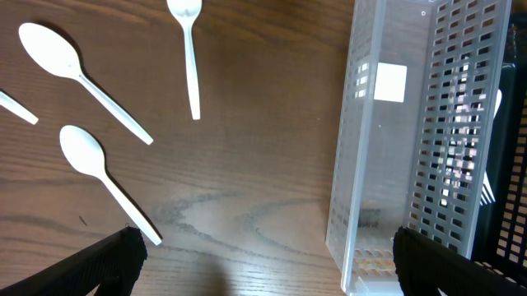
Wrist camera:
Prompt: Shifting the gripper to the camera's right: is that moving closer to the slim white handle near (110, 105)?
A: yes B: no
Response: B: no

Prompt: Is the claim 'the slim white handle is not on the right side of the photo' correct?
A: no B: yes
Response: B: yes

